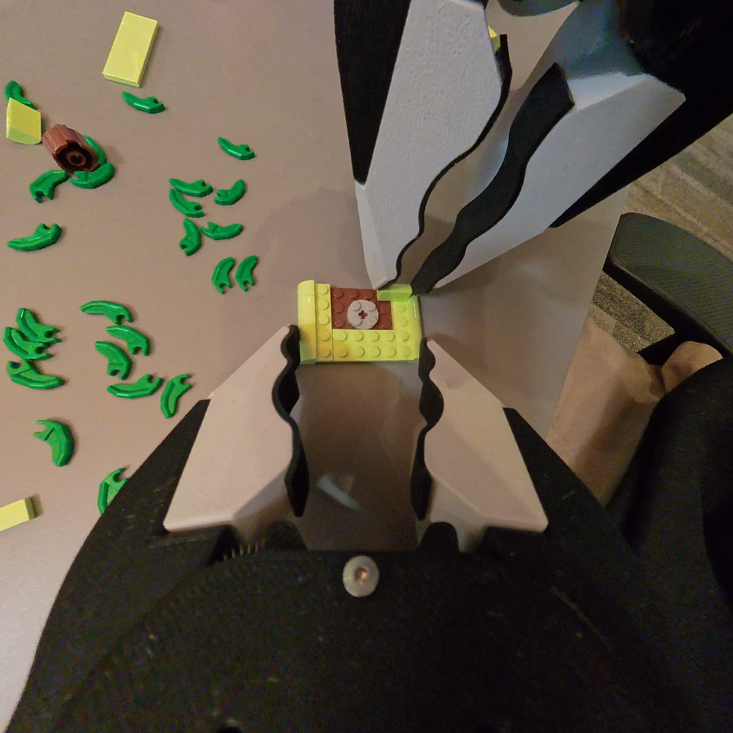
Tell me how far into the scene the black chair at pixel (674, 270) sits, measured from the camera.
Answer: about 0.257 meters
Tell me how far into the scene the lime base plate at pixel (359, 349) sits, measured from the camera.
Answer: about 0.149 meters
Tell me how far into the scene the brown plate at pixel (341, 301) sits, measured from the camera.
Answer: about 0.158 meters
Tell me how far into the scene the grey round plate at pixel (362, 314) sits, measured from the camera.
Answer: about 0.157 meters
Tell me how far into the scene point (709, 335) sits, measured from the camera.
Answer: about 0.251 meters
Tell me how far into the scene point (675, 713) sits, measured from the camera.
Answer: about 0.041 meters
